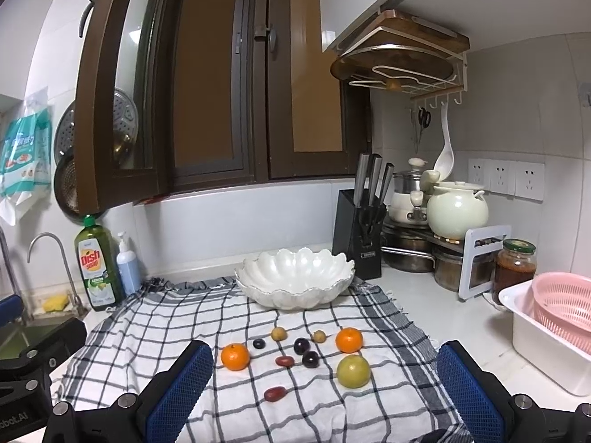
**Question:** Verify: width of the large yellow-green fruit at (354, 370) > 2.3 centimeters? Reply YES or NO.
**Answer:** YES

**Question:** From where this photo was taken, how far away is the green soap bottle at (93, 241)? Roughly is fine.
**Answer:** approximately 50 centimeters

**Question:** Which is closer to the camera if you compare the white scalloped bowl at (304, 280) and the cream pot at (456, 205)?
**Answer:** the cream pot

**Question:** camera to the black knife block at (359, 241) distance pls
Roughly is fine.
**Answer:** approximately 69 centimeters

